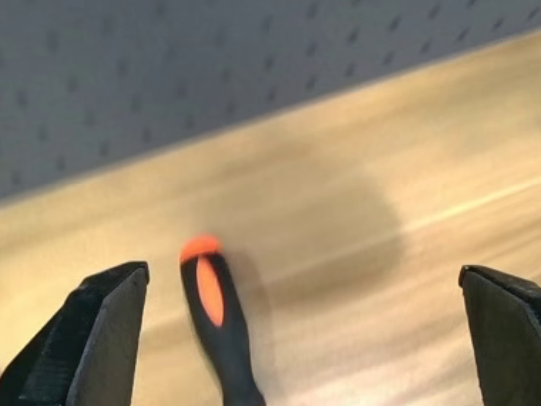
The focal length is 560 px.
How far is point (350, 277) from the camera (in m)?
0.272
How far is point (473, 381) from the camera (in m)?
0.241
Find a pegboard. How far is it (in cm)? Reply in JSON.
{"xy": [4, 53], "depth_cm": 23.5}
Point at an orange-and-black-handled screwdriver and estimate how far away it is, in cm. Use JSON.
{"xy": [217, 315], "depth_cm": 24.6}
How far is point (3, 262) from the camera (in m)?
0.290
